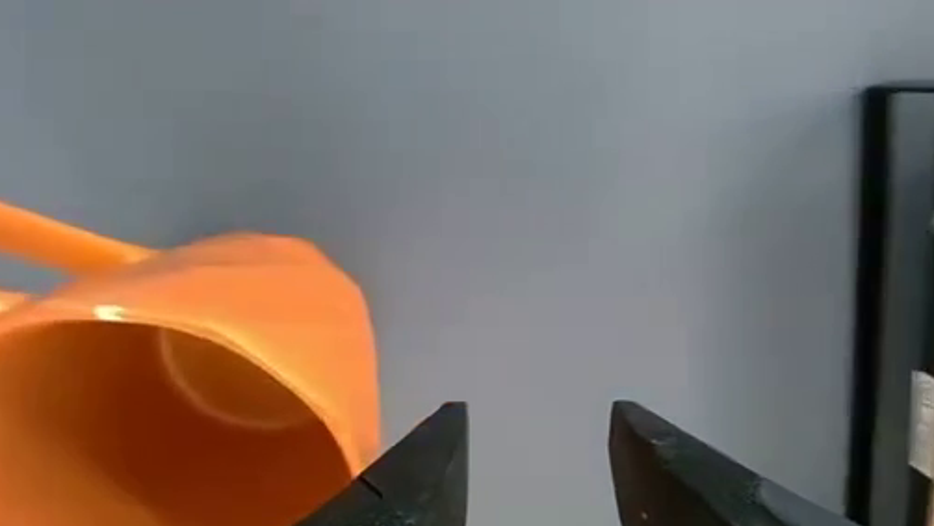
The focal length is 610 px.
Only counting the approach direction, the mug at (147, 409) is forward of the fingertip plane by 6 centimeters.
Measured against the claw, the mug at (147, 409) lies left.
